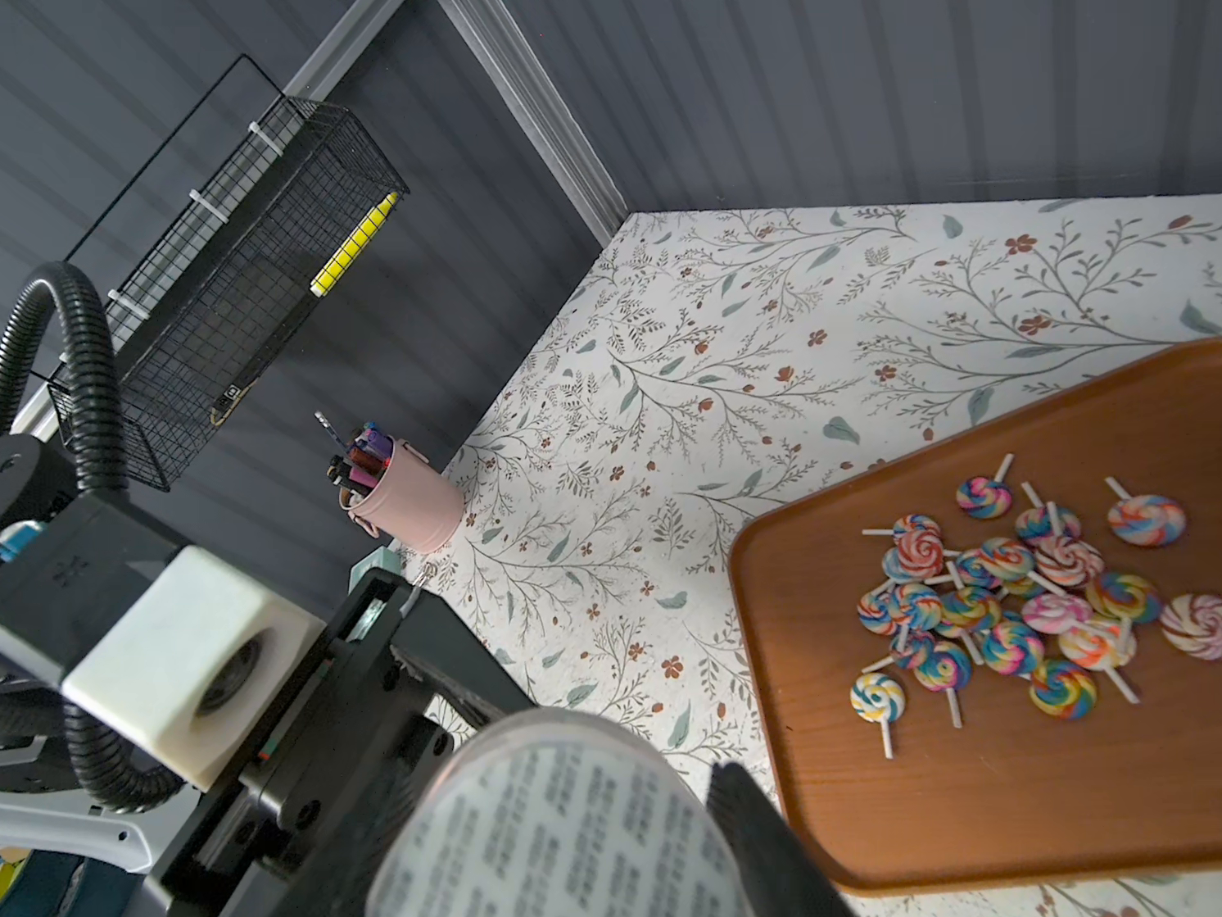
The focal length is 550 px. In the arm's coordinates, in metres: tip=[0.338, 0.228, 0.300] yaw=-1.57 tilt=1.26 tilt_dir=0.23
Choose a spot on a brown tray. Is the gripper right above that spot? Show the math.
Brown tray: at (1210, 767)
Spot straight below the gripper: (572, 797)
Gap right in the image ≈ 0.138 m
Gap up in the image ≈ 0.048 m
Image right, in the arm's axes = (cos(yaw), sin(yaw)) = (cos(-1.57), sin(-1.57)) = (0.001, -1.000)
Image up, in the arm's axes = (-sin(yaw), cos(yaw)) = (1.000, 0.001)
Move = gap right × image right + gap up × image up = 0.138 × (0.001, -1.000) + 0.048 × (1.000, 0.001) = (0.048, -0.138) m
Goal = tip + move = (0.338, 0.228) + (0.048, -0.138) = (0.386, 0.090) m
Length of the move = √(0.048² + (-0.138)²) = 0.146 m
Lined up (within 0.02 m)? 0.146 ≥ 0.02, so no
